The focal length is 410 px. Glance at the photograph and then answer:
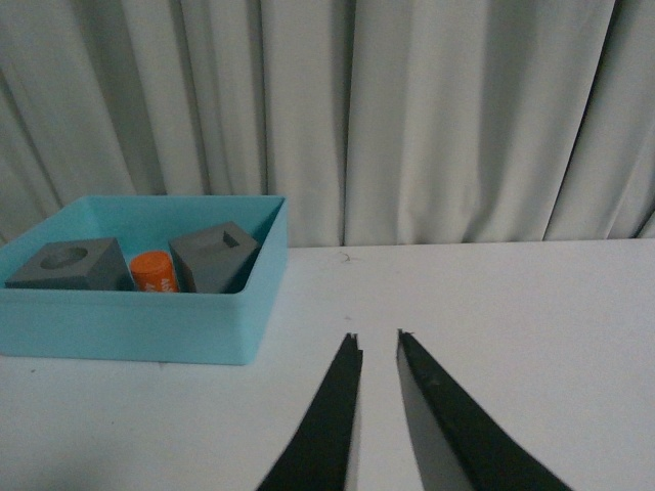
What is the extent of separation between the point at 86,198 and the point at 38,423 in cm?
32.2

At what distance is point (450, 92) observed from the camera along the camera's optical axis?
51.8 centimetres

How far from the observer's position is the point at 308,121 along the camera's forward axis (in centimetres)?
53.5

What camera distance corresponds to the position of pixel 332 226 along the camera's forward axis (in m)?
0.626

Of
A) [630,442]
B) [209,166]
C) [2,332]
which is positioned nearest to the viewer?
[630,442]

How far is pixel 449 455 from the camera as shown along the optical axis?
6.6 centimetres

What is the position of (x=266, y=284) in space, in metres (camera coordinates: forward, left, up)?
(0.471, 0.071, -0.040)

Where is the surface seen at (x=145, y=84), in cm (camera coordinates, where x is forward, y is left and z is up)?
(50.0, 22.5, 20.5)

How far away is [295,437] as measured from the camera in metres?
0.067

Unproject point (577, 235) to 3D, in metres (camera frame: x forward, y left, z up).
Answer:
(0.630, -0.389, 0.023)

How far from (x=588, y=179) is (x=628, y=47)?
0.169m

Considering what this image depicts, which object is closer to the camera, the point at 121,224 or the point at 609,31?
the point at 609,31

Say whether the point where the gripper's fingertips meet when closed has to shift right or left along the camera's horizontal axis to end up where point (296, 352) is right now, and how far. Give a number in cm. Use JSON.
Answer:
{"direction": "left", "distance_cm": 4.3}

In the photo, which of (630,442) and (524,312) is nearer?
(630,442)

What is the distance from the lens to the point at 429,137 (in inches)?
21.73

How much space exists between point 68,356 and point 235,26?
422mm

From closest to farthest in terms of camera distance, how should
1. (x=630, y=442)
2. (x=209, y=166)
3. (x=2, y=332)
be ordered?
(x=630, y=442) → (x=2, y=332) → (x=209, y=166)

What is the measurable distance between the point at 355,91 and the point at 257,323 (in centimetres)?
30.5

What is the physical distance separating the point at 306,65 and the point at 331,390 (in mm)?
489

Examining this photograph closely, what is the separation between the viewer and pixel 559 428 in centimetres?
36.7

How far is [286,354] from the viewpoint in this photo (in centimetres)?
45.1

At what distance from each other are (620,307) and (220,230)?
510mm

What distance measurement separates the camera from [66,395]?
1.348ft

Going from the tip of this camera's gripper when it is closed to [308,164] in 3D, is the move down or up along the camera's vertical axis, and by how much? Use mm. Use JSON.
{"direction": "up", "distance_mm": 143}

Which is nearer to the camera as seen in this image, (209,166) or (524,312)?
(524,312)

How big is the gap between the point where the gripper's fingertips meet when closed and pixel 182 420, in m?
0.347

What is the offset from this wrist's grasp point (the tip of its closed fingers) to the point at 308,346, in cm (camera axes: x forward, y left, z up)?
(36.1, 3.0, -8.6)
